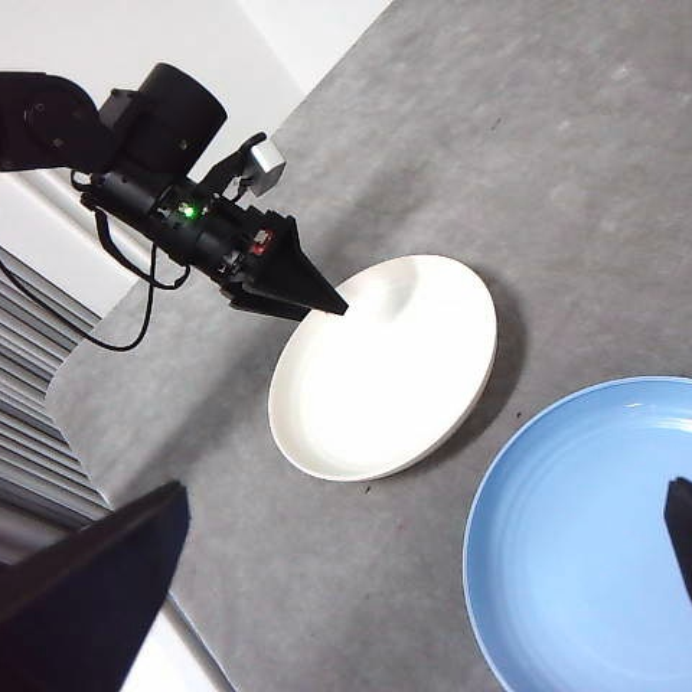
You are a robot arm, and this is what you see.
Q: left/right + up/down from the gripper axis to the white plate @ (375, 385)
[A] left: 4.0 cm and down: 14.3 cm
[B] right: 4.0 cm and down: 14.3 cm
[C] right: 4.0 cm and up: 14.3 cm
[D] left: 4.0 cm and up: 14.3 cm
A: A
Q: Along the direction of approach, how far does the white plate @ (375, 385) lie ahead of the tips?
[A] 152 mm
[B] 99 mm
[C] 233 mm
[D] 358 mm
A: D
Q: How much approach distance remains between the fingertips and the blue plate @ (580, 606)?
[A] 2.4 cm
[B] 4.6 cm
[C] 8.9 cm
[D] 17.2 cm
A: D
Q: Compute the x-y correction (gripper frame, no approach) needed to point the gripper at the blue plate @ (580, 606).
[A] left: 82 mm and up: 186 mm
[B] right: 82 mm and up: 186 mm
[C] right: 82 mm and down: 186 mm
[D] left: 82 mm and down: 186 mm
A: C
